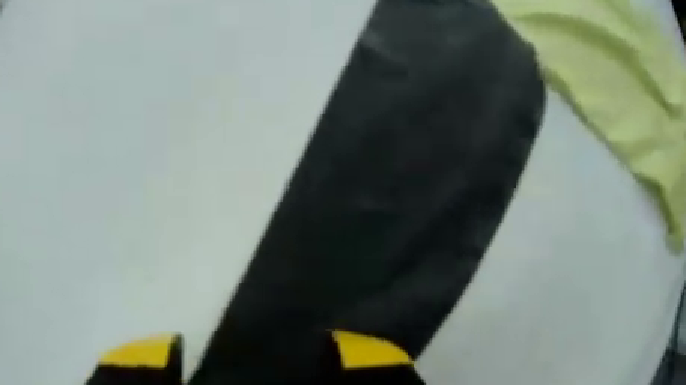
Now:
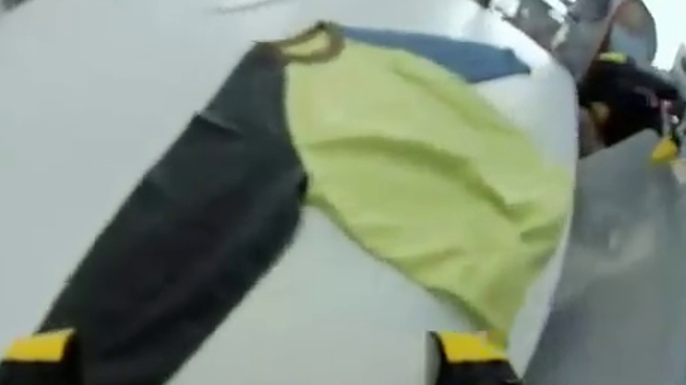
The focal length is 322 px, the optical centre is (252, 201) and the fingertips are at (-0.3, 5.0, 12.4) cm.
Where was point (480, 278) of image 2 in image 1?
[672, 175]
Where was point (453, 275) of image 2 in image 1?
[658, 169]
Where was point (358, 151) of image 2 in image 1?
[559, 30]
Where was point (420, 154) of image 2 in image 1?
[603, 40]
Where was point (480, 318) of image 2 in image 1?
[673, 215]
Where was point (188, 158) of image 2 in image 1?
[401, 22]
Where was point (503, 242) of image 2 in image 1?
[678, 141]
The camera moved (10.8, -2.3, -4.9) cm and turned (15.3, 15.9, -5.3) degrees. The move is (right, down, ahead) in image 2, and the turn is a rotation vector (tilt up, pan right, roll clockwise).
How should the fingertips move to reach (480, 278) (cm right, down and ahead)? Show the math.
Match in image 1: (672, 175)
Lens distortion: too large to triangulate
Depth by eye ≈ 20.5 cm
Right of the camera ≈ 18.3 cm
Down from the camera ≈ 6.2 cm
Offset = (right, down, depth) - fingertips = (18.3, 6.2, 20.5) - (-0.3, 5.0, 12.4) = (18.6, 1.2, 8.1) cm
Would closing now pinch that exact spot? no
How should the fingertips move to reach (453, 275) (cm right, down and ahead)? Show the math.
Match in image 1: (658, 169)
Lens distortion: too large to triangulate
Depth by eye ≈ 21.0 cm
Right of the camera ≈ 15.7 cm
Down from the camera ≈ 5.8 cm
Offset = (right, down, depth) - fingertips = (15.7, 5.8, 21.0) - (-0.3, 5.0, 12.4) = (16.0, 0.8, 8.6) cm
Would closing now pinch that exact spot? no
